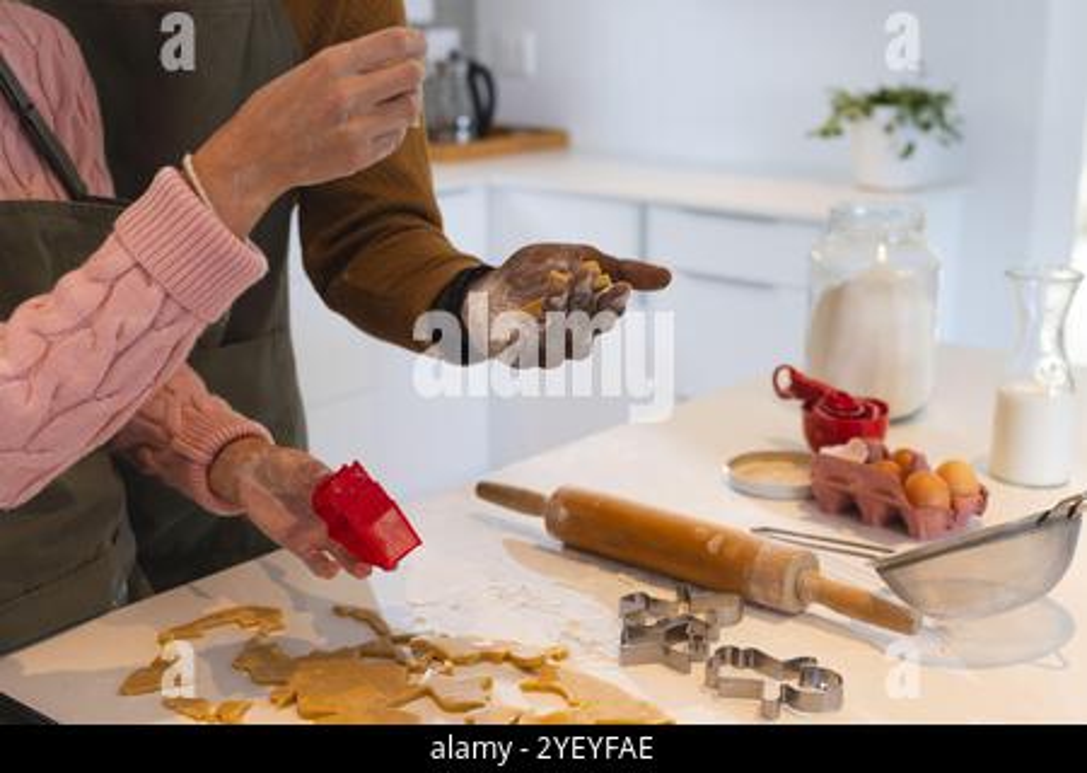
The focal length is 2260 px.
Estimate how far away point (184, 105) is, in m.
2.218
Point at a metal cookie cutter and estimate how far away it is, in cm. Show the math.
Pixel: (786, 675)
Edge pixels: (706, 667), (844, 694)
Apparent span = sqrt((844 - 706)^2 + (694 - 667)^2) = 141 px
Actual span ≈ 10.9 cm
Depth = focal length * actual span / apparent span = 2260 * 10.9 / 141 = 174.7 cm
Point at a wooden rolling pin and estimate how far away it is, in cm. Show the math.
Pixel: (699, 551)
Edge pixels: (477, 489), (916, 619)
Apparent span = sqrt((916 - 477)^2 + (619 - 489)^2) = 458 px
Actual span ≈ 39.3 cm
Depth = focal length * actual span / apparent span = 2260 * 39.3 / 458 = 193.9 cm
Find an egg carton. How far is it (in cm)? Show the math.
Pixel: (887, 496)
Edge pixels: (812, 474), (979, 515)
Apparent span = sqrt((979 - 812)^2 + (515 - 474)^2) = 172 px
Actual span ≈ 15.9 cm
Depth = focal length * actual span / apparent span = 2260 * 15.9 / 172 = 208.9 cm
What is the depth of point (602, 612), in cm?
190.5
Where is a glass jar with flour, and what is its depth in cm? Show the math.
Pixel: (875, 305)
Edge pixels: (870, 204), (892, 416)
Apparent span = sqrt((892 - 870)^2 + (416 - 204)^2) = 213 px
Actual span ≈ 23.0 cm
Depth = focal length * actual span / apparent span = 2260 * 23.0 / 213 = 244.0 cm
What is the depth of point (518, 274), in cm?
193.6
